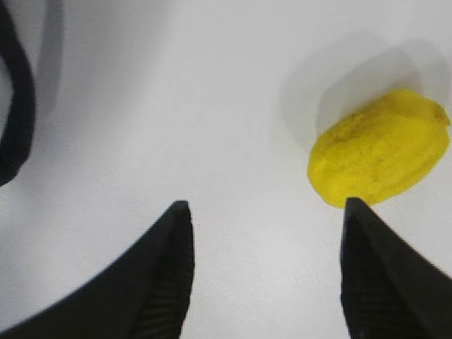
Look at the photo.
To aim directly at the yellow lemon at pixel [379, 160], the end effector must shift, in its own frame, down.
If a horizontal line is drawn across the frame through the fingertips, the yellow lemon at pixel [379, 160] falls above it.
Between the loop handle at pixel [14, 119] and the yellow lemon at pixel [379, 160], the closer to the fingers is the yellow lemon.
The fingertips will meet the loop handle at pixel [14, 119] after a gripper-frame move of 5.9 inches to the left, 1.2 inches down and 6.2 inches forward.
